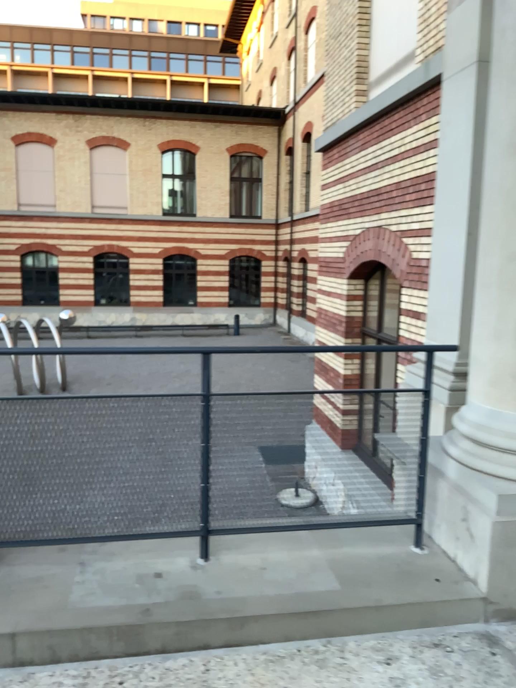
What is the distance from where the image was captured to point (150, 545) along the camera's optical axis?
281cm

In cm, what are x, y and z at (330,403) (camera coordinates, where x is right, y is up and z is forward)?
(35, -31, 272)

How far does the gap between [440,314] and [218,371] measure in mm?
2584

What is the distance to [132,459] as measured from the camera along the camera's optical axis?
261 cm

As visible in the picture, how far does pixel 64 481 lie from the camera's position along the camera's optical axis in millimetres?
2572

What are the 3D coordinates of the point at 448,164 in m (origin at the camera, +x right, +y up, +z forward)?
(1.49, 1.34, 4.49)

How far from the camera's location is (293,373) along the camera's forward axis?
2684 mm

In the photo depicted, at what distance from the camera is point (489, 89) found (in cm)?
264

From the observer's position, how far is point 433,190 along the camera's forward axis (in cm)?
473

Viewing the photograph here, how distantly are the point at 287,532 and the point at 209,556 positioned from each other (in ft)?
1.44

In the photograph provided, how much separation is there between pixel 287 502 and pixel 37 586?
1.15 metres

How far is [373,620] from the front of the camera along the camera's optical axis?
7.97 feet

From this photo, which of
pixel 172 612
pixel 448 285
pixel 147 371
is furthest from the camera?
pixel 448 285

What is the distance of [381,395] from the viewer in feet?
9.07

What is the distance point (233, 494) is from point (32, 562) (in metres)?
0.96

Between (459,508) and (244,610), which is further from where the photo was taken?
(459,508)

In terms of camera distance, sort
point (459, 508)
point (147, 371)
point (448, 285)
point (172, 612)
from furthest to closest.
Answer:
point (448, 285)
point (459, 508)
point (147, 371)
point (172, 612)

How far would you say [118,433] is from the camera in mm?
2584

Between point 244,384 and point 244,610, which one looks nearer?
point 244,610

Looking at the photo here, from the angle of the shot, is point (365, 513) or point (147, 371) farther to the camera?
point (365, 513)

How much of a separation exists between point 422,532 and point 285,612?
0.90 metres

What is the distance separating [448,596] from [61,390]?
1.89 meters

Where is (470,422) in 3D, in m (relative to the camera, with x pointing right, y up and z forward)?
(1.01, -0.41, 2.74)
